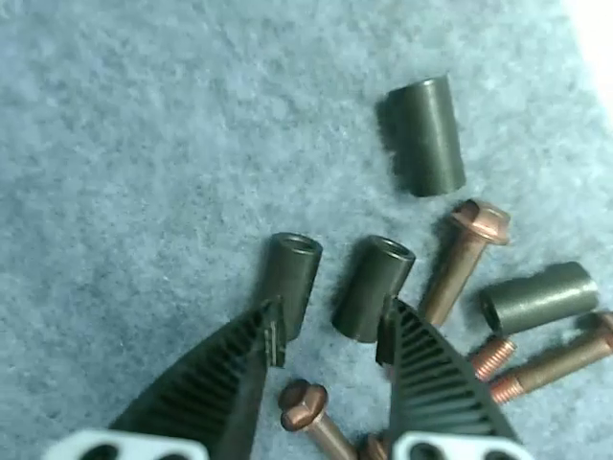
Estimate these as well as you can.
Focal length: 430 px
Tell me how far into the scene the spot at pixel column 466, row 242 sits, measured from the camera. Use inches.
5.6

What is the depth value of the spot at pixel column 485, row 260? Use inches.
6.1

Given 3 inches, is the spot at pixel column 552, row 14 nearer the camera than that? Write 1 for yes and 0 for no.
0

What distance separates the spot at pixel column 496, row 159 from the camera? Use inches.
5.7

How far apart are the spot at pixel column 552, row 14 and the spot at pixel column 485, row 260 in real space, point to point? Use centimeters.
8.2

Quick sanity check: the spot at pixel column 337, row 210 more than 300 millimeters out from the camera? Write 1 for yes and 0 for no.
0

